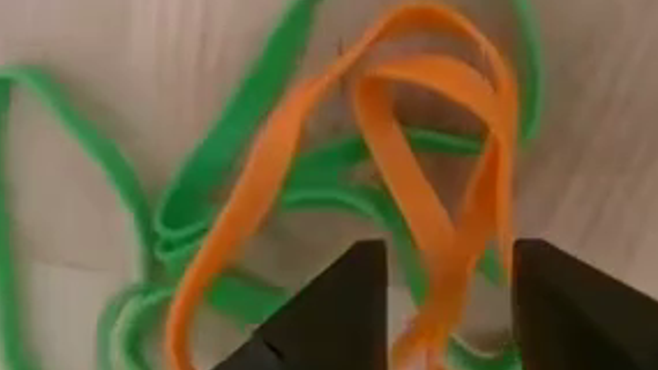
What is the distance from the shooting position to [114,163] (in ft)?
0.428

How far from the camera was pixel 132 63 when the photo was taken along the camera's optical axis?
126 mm

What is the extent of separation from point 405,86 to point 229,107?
0.029 metres

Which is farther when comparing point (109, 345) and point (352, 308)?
point (109, 345)

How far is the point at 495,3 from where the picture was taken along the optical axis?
0.117 m

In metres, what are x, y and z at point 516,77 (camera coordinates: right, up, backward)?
(0.031, 0.018, -0.120)

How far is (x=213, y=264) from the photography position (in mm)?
127

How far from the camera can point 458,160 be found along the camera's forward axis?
0.409ft

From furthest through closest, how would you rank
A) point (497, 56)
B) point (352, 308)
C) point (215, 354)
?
1. point (215, 354)
2. point (497, 56)
3. point (352, 308)

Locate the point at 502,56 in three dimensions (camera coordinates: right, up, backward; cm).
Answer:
(2.8, 2.1, -11.9)

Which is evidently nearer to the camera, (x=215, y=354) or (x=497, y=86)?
(x=497, y=86)

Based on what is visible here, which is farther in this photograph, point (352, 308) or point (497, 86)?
point (497, 86)

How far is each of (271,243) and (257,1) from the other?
0.137 feet

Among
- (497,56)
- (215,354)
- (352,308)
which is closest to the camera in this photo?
(352,308)

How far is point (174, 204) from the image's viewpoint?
13.2 centimetres

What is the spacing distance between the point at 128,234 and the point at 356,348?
0.074 metres

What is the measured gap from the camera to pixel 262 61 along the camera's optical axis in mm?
123

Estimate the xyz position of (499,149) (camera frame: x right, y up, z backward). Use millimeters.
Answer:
(28, 6, -119)

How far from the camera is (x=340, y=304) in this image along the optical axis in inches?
3.21

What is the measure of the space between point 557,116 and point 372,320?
0.058m

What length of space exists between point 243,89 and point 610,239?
0.224 feet

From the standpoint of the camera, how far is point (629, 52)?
0.118 meters

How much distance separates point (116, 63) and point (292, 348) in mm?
73
